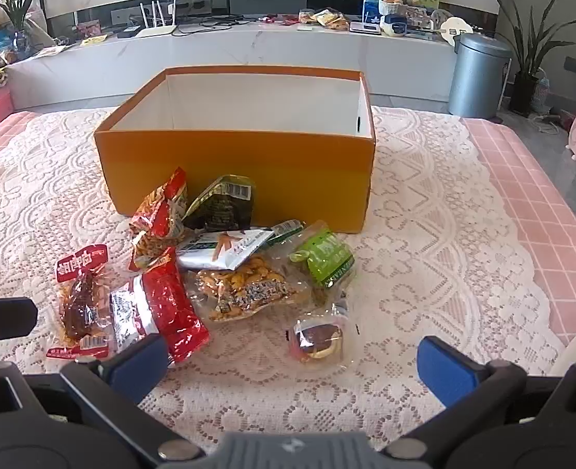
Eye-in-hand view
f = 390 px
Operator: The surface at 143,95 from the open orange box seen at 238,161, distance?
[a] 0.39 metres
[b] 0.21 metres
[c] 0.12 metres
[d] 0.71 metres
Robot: [b] 0.21 metres
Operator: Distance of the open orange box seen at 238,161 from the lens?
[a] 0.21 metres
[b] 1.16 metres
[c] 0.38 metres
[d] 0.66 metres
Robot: [c] 0.38 metres
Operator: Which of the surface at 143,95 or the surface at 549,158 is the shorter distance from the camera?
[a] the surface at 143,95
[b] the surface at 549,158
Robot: [a] the surface at 143,95
